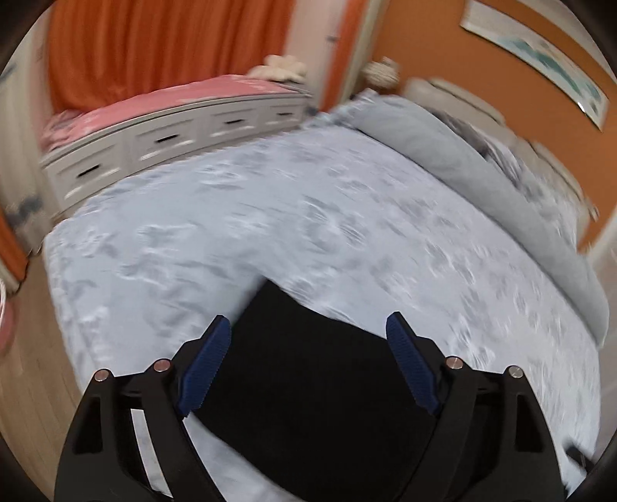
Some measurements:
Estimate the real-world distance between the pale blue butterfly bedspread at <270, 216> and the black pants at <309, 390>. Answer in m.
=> 0.289m
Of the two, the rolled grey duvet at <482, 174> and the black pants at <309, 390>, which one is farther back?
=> The rolled grey duvet
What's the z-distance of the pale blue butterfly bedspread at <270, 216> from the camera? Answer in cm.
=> 41.3cm
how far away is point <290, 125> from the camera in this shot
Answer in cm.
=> 175.7cm
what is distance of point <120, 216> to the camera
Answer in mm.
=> 338mm
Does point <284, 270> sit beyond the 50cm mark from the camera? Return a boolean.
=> False
